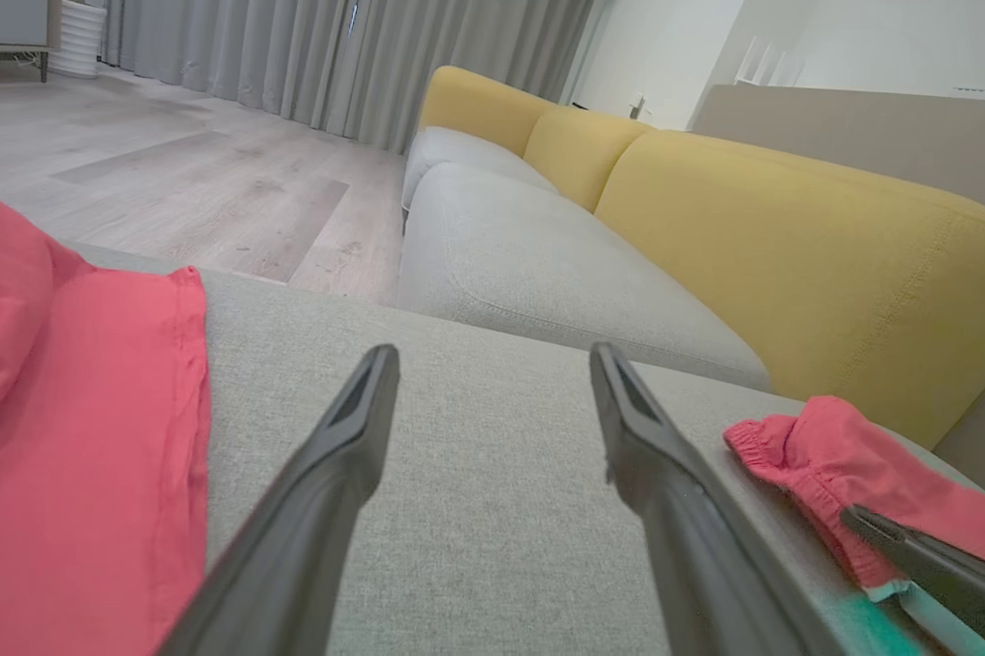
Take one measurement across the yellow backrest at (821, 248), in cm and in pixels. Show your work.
Real size: about 40.4 cm
Endpoints: (773, 381), (850, 169)
Apparent size = sqrt((850 - 773)^2 + (381 - 169)^2) = 226 px
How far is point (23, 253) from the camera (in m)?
0.24
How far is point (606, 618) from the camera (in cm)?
20.7
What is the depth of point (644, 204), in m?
1.38
